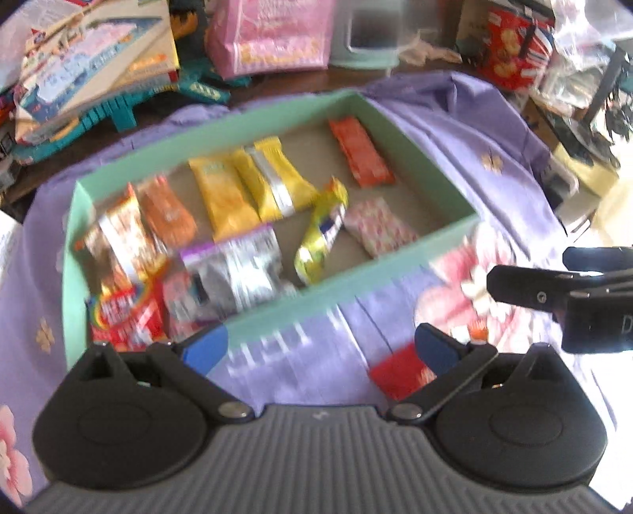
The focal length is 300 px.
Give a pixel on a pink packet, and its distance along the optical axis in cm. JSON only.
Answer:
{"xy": [380, 233], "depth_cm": 28.3}

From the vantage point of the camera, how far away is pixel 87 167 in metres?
0.338

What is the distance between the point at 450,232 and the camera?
0.238m

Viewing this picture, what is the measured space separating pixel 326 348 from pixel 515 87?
757 mm

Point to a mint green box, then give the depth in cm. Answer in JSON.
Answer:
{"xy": [410, 153], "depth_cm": 30.8}

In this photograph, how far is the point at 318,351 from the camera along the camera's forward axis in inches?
9.23

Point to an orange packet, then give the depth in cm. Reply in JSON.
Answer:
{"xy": [362, 152], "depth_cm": 34.7}

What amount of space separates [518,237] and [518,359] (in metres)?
0.299

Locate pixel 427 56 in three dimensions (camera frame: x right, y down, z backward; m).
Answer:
(0.267, -0.492, -0.579)

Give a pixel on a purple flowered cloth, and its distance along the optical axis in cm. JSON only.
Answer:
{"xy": [455, 131], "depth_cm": 40.9}

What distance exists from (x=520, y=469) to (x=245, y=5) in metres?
0.514

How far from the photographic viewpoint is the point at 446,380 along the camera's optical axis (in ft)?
0.232

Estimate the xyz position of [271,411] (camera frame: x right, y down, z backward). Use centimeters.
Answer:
(-1.1, 3.6, -6.1)

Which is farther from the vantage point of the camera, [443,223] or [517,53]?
[517,53]

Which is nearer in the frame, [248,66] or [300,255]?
[300,255]

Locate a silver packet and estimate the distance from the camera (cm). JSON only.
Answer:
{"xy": [237, 273], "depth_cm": 22.0}

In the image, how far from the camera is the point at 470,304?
0.849 feet

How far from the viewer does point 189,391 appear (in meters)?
0.066

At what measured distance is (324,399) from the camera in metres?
0.212

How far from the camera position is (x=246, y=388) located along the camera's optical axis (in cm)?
21.4

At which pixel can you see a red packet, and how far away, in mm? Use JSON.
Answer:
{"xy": [396, 376], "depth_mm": 216}

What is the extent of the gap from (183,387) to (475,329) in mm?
258

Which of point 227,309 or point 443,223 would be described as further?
point 443,223
